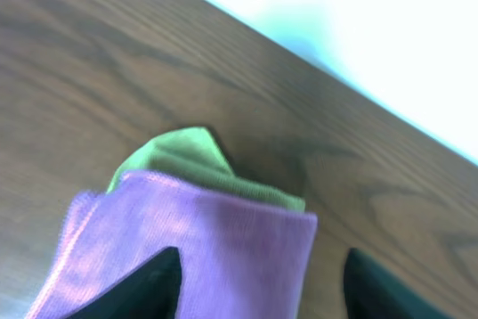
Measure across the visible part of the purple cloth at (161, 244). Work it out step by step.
True size ~ 15.6 cm
Opposite edges: (59, 244), (311, 245)
Apparent size = sqrt((311 - 59)**2 + (245 - 244)**2) = 252 px
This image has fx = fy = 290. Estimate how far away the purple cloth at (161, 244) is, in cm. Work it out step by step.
Distance = focal length * true size / apparent size = 290 * 15.6 / 252 = 18.0 cm
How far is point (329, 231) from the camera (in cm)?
27.0
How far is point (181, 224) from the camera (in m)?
0.187
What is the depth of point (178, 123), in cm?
25.2
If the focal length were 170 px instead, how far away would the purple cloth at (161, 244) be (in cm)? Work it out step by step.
Distance = focal length * true size / apparent size = 170 * 15.6 / 252 = 10.5 cm
